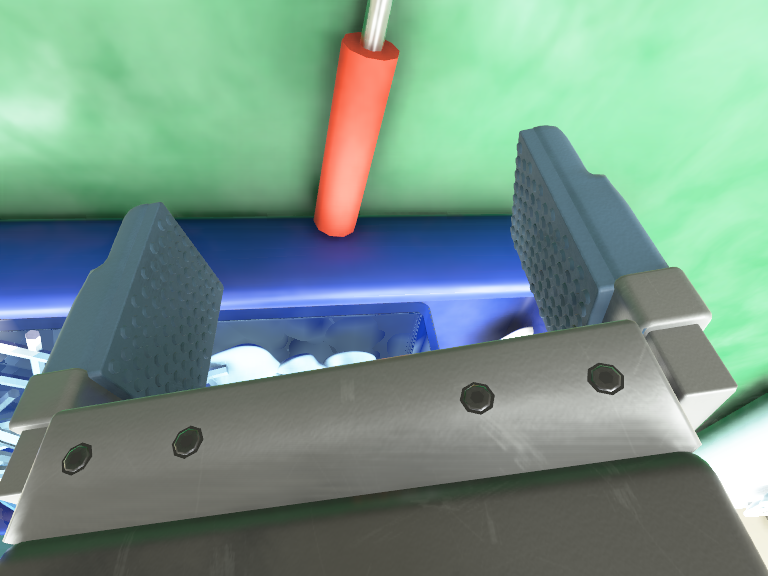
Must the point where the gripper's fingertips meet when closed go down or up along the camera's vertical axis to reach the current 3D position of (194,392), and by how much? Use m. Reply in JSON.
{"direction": "down", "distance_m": 0.037}

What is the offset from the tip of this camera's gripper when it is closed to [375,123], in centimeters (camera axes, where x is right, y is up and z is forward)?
(0.7, 4.0, 3.3)

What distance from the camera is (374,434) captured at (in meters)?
0.062

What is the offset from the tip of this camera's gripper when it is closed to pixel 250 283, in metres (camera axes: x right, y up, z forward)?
(-0.045, -0.018, 0.053)

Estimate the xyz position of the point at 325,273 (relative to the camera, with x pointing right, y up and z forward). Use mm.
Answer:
(-25, 6, 190)

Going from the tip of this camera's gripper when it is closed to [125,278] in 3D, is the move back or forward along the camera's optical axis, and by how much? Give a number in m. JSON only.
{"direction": "back", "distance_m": 0.028}

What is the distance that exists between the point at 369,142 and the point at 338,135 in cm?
1.2

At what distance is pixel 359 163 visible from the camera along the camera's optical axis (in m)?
0.173

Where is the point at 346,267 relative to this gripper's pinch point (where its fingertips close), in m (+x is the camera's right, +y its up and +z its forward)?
(-0.007, -0.011, 0.064)

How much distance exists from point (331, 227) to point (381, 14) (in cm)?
8.6

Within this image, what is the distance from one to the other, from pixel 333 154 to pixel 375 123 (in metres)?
0.021

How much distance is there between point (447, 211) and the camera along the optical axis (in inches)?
8.88

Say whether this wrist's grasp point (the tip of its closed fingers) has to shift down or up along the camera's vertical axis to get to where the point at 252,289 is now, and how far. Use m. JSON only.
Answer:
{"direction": "down", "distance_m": 0.021}

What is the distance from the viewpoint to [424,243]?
207 mm

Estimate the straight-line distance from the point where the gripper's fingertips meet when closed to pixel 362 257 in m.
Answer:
0.069

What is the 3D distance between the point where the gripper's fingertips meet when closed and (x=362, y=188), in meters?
0.061

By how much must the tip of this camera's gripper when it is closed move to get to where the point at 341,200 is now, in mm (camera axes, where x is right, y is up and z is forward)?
(-8, 17, 57)

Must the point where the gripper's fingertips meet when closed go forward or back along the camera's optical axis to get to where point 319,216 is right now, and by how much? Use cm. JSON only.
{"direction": "forward", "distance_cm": 6.8}

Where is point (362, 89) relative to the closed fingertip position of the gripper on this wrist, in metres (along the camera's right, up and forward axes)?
(0.002, 0.047, 0.020)

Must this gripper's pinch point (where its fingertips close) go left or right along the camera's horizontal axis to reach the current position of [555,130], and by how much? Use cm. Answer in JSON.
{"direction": "right", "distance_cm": 5.1}
